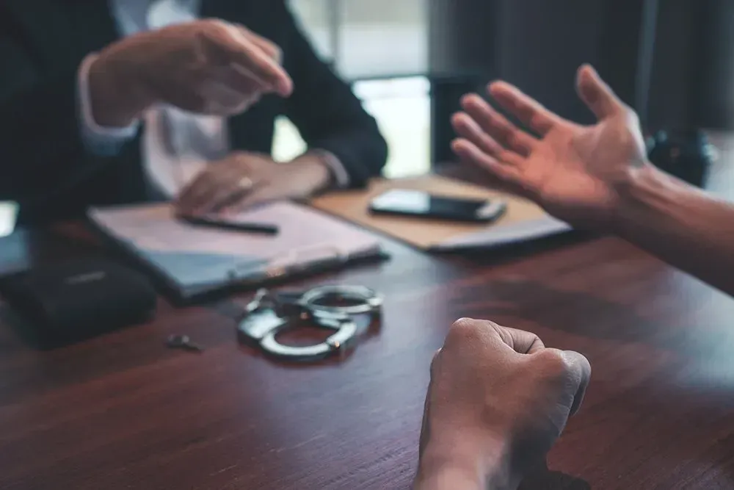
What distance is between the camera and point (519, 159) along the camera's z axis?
2.56ft

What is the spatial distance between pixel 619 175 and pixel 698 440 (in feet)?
0.97

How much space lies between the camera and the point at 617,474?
0.41 metres

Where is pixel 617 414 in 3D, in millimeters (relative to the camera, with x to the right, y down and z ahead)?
(172, 117, 470)

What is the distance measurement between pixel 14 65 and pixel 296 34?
582 mm

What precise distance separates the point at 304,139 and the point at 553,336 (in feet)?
3.28

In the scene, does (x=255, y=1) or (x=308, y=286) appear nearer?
(x=308, y=286)

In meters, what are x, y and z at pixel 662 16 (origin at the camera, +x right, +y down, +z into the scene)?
(1.09, -0.84, 2.53)

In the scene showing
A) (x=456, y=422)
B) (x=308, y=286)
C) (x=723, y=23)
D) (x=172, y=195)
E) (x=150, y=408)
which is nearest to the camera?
(x=456, y=422)

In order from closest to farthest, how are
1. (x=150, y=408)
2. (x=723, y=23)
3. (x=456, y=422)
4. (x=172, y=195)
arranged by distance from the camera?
(x=456, y=422), (x=150, y=408), (x=172, y=195), (x=723, y=23)

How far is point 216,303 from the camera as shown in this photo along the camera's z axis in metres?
0.67

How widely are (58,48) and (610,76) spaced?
2.14 meters

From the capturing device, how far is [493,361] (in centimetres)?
38

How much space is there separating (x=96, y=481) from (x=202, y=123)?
1071 millimetres

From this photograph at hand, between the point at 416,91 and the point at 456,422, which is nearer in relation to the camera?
the point at 456,422

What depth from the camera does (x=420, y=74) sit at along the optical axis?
268cm

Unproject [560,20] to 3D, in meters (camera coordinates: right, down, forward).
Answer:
(0.77, -0.89, 2.73)

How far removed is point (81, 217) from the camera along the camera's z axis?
3.20 feet

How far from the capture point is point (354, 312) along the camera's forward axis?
62 centimetres

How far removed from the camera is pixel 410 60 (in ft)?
8.98

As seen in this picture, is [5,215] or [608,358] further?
[5,215]

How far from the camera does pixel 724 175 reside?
1.19 metres

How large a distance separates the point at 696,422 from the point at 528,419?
0.18 meters
